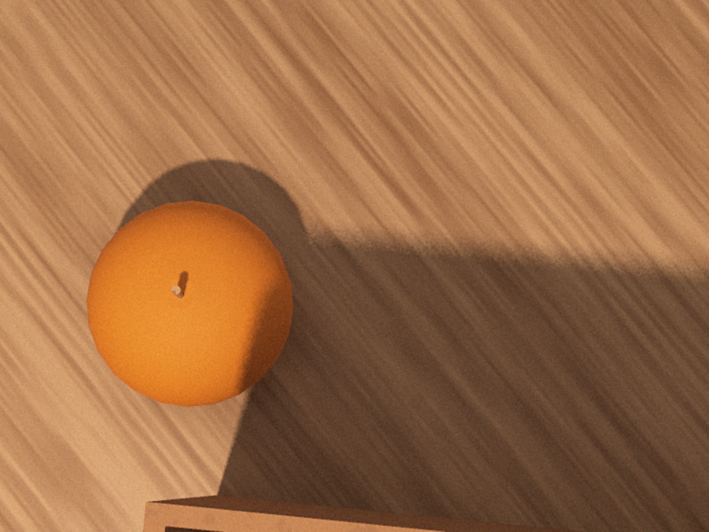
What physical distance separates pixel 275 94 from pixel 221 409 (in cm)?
10.2

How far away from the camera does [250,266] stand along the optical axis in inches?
19.81

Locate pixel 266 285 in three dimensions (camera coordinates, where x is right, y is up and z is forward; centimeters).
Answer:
(-2.5, -0.6, 50.5)

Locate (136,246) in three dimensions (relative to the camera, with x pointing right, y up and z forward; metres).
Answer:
(-0.063, 0.005, 0.503)

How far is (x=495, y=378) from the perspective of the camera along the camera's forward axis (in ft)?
1.798

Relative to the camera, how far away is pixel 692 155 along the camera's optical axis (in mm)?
556

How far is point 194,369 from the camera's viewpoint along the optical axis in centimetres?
50.0

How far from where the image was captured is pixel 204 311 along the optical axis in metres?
0.496

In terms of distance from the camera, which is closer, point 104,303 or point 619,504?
point 104,303

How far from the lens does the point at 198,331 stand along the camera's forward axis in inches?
19.52

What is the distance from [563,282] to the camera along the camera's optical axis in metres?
0.552

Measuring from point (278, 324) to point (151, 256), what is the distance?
0.043m

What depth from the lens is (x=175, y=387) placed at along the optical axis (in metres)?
0.505

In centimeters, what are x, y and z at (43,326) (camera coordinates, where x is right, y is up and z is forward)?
(-9.8, -1.9, 55.2)

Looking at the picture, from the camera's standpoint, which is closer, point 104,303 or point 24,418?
point 104,303

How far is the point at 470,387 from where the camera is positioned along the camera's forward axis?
54.8cm

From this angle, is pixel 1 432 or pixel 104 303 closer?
pixel 104 303

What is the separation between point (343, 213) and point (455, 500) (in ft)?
0.318

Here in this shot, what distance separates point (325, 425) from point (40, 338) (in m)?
0.094

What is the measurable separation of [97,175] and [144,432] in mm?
83
